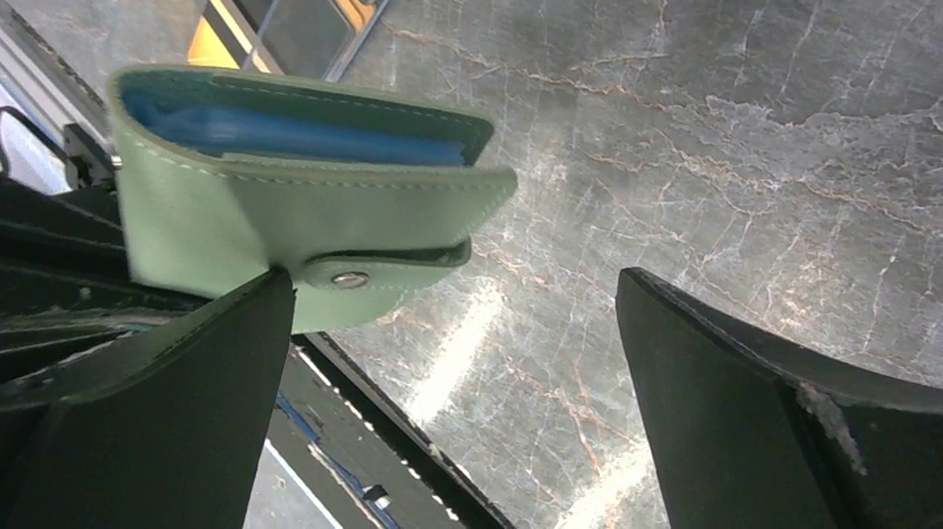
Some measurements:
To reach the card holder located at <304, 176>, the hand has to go left.
